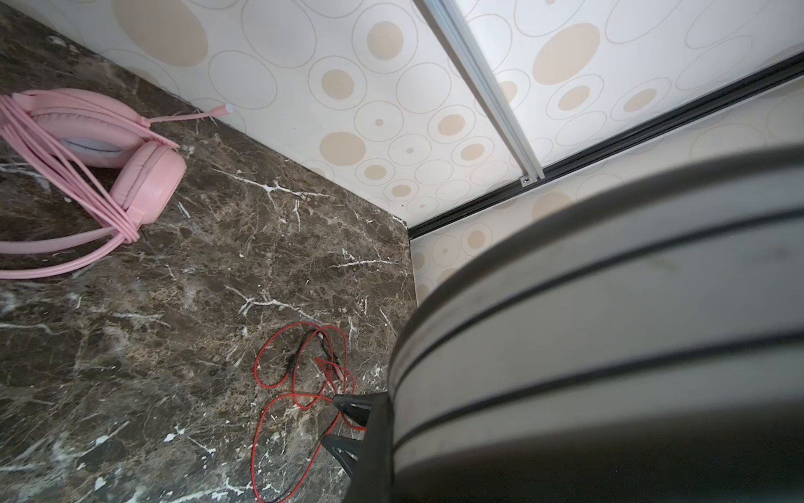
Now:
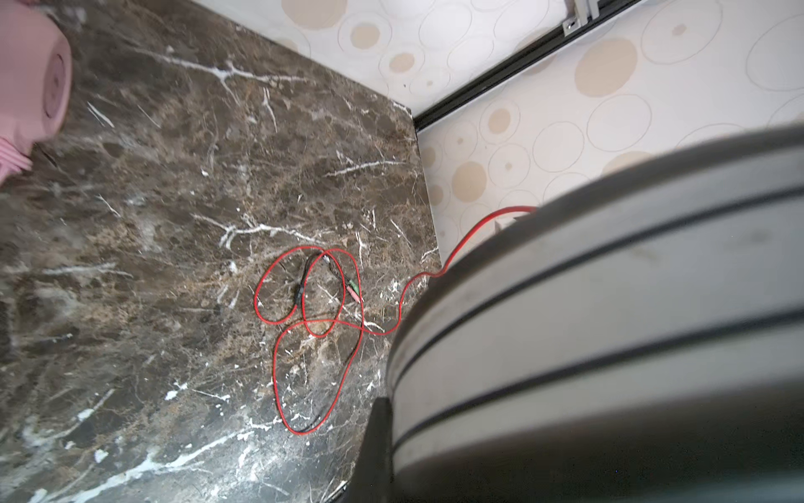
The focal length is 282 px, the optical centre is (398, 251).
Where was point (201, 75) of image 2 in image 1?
[255, 189]
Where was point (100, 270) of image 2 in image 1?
[150, 319]
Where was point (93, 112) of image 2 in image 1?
[180, 208]
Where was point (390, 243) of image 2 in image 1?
[377, 330]
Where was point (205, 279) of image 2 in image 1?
[221, 338]
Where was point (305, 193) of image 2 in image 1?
[313, 278]
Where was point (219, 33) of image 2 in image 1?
[273, 163]
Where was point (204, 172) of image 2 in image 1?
[241, 255]
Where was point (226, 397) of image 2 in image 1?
[212, 451]
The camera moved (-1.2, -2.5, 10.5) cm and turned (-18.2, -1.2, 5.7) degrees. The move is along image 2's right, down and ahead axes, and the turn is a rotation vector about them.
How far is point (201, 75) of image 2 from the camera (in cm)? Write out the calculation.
Match in image 1: (255, 189)
Lens distortion: small, but non-square pixels can throw off triangulation
Estimated depth: about 39.2 cm
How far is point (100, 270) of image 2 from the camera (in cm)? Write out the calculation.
Match in image 1: (150, 319)
Lens distortion: small
Corrected for the turn = (150, 319) rotated by (18.2, 1.2, -5.7) degrees = (172, 250)
Parallax in x = 172 - 100 = 72 px
Pixels from centre = 172 - 398 = -226 px
Depth = (focal length * move right - pixels from centre * move ahead) / parallax = (282 * (-1.2) - (-226) * 10.5) / 72 = (-338.4 - (-2373)) / 72 = 2034.6 / 72 = 28.3 cm
